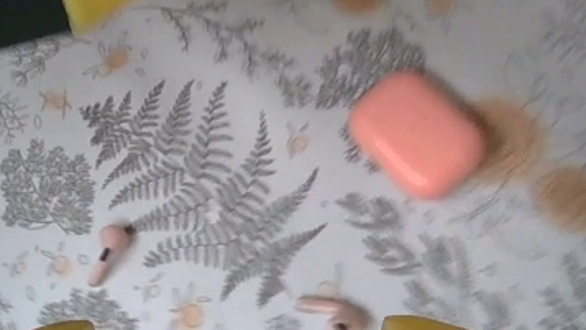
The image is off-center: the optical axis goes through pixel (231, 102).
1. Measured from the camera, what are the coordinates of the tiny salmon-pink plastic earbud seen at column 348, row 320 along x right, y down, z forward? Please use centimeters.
5.1, 9.5, 28.0
